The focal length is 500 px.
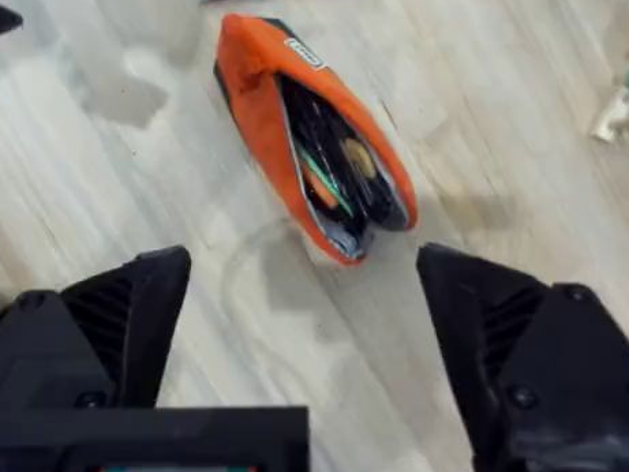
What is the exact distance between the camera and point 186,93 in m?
0.462

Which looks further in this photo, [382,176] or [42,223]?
[42,223]

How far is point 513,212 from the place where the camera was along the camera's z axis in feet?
1.525

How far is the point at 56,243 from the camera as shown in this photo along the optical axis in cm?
48.4

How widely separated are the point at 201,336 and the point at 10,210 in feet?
0.737

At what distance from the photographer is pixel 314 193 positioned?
1.425 ft

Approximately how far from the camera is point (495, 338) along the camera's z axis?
13.5 centimetres

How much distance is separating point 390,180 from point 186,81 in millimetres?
218

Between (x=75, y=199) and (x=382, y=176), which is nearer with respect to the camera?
(x=382, y=176)

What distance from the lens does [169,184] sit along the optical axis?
473mm

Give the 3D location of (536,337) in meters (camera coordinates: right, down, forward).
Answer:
(0.055, 0.025, 0.127)

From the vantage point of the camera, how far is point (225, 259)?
0.480m

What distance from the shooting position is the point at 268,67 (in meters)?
0.362

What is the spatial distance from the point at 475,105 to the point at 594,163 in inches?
4.69

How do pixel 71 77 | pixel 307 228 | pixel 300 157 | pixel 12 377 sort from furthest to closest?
pixel 71 77, pixel 300 157, pixel 307 228, pixel 12 377

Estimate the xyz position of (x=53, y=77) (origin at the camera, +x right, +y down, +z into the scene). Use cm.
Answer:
(-24.8, -15.1, 46.4)

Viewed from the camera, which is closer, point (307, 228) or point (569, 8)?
point (307, 228)

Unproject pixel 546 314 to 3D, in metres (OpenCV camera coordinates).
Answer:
(0.061, 0.021, 0.134)

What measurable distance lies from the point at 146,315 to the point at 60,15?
16.78 inches

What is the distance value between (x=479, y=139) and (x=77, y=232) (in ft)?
1.288

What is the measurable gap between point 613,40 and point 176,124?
1.313 ft

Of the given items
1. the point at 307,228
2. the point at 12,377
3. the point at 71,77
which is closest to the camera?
the point at 12,377

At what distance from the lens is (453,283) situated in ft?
0.539
